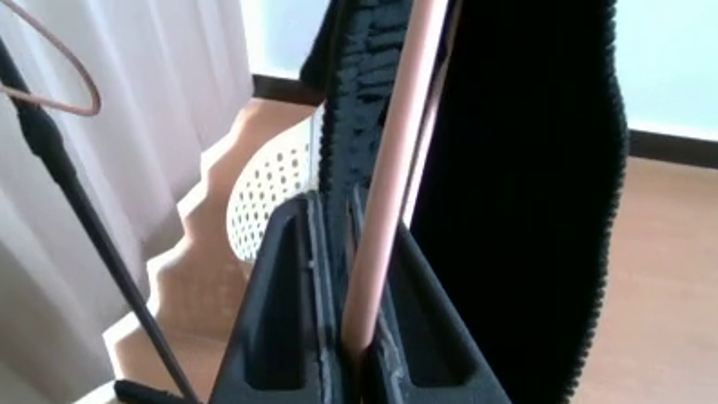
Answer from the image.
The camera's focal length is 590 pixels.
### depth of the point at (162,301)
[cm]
142.5 cm

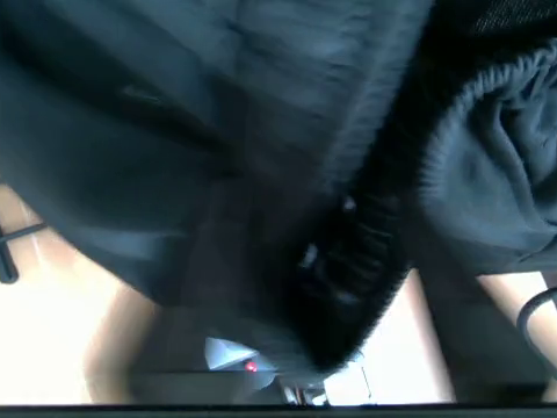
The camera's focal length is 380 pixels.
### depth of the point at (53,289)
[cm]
113.1 cm

